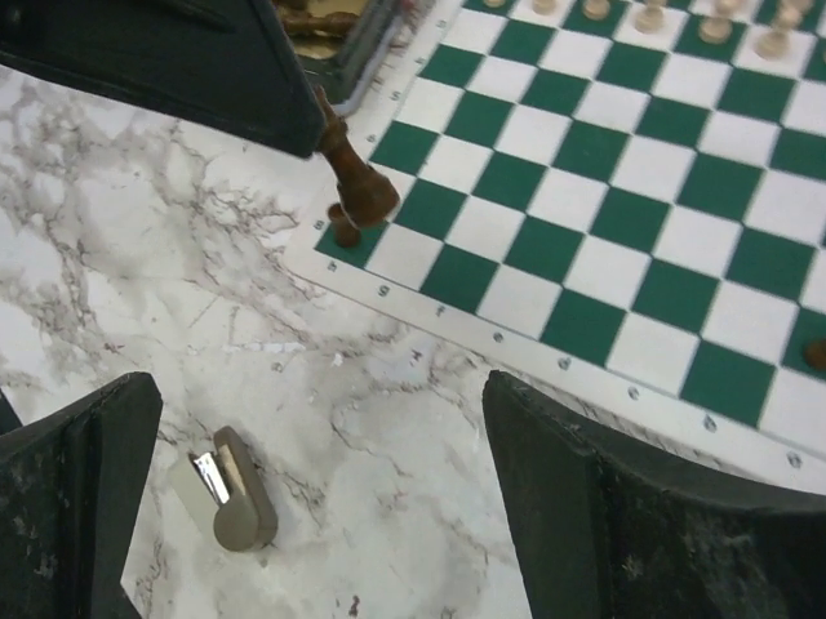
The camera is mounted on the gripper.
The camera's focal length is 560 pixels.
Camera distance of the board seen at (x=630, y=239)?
around 0.32 m

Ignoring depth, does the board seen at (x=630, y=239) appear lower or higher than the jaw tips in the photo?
higher

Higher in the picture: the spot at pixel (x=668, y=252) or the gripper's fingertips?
the spot at pixel (x=668, y=252)

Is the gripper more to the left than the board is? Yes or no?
yes

